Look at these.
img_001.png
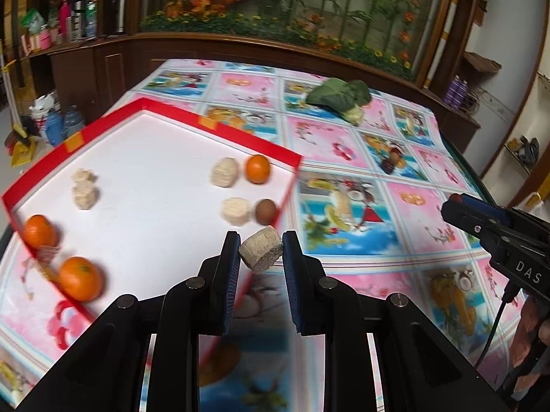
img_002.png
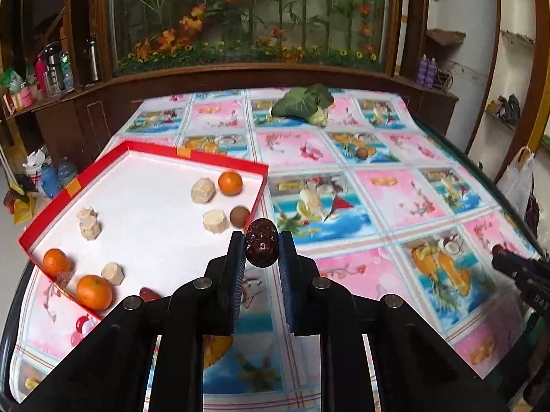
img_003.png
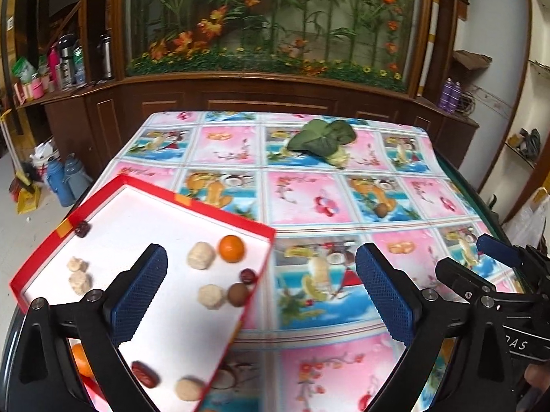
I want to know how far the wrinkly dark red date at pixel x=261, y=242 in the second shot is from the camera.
About 111mm
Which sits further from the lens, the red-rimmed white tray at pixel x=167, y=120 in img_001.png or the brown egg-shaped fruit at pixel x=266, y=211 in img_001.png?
The red-rimmed white tray
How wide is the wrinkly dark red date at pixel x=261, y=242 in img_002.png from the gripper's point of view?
About 16mm
